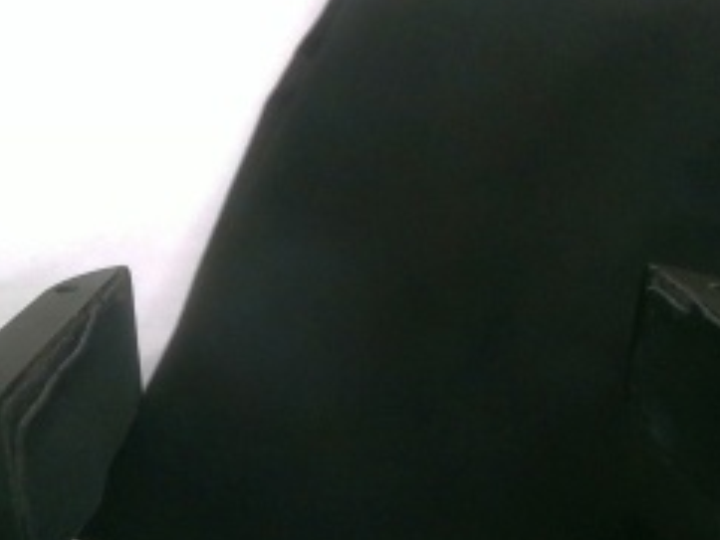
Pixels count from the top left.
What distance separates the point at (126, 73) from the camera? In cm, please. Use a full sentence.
In this image, the depth of the point at (126, 73) is roughly 13.9 cm.

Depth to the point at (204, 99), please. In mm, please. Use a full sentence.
In camera coordinates, the point at (204, 99) has a depth of 141 mm.

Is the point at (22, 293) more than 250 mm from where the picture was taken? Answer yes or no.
No

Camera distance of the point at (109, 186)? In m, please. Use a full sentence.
The distance from the camera to the point at (109, 186) is 0.127 m.

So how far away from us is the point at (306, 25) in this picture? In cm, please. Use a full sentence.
Measured from the camera, the point at (306, 25) is 15.6 cm away.

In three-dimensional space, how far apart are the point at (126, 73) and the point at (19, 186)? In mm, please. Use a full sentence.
A straight line from the point at (126, 73) to the point at (19, 186) would be 35 mm long.

